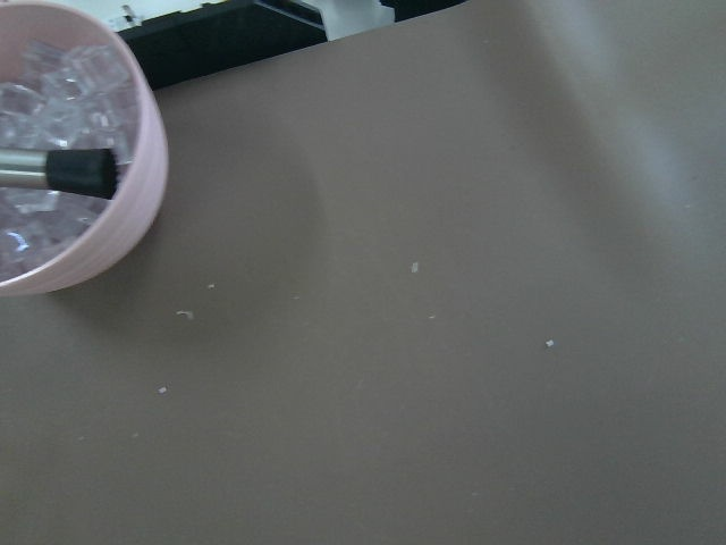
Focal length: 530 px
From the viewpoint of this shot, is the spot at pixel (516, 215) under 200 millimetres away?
no
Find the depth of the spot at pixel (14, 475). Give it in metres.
about 0.358 metres
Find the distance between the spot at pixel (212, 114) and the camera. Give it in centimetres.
about 42.0 centimetres
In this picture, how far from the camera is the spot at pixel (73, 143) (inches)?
about 13.8 inches
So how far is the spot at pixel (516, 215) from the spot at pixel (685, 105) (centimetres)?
about 15.1 centimetres
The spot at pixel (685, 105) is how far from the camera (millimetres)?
about 382 millimetres
